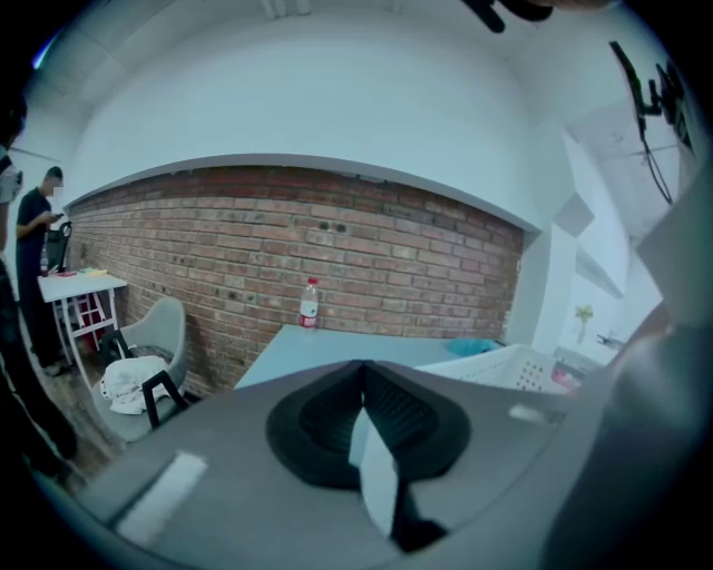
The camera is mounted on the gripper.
- Length of the straight line joining the spot at pixel (289, 342) and the spot at pixel (245, 305)? (Unit: inches)
- about 11.7 inches
- Would you say the spot at pixel (289, 342) or the spot at pixel (428, 210) is farther from the camera?
- the spot at pixel (428, 210)
- Which is the closer of the two, the spot at pixel (291, 354) or the spot at pixel (245, 305)?
- the spot at pixel (291, 354)
